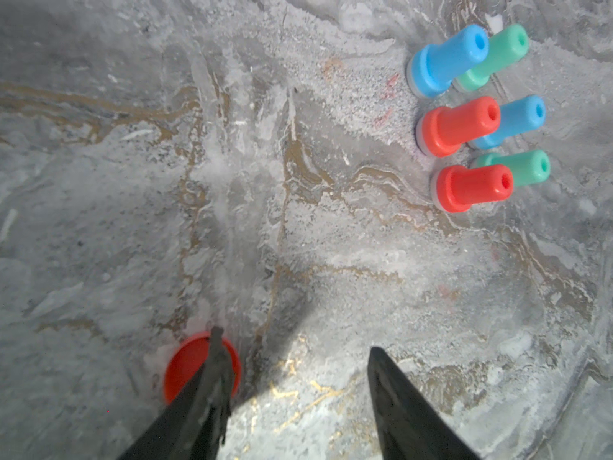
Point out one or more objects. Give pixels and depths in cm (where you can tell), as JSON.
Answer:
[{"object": "red cap", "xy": [188, 366]}, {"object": "stamps", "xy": [458, 125], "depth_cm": 13.3}]

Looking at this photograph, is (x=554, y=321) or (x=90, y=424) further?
(x=554, y=321)

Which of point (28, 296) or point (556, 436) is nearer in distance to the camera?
point (28, 296)

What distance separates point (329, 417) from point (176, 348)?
7.7cm

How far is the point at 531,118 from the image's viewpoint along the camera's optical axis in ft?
0.456

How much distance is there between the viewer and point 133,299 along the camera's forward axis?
0.092 metres

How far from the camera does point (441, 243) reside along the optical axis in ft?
0.515

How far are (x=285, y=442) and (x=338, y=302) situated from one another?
0.060 metres

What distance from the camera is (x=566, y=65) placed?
21.9 centimetres

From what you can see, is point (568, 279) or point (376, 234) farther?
point (568, 279)

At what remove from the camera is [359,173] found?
5.20 inches

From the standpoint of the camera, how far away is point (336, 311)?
127 mm

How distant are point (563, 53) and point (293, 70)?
25.7 centimetres

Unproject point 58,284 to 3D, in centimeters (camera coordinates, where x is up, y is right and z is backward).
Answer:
(-1.6, -8.1, -8.3)

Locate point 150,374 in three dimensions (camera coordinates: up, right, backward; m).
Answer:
(-0.049, -0.057, -0.094)

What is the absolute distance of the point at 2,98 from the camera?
0.076 m

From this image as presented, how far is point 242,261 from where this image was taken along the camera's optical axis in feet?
0.353

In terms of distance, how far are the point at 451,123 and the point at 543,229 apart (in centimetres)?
13.6
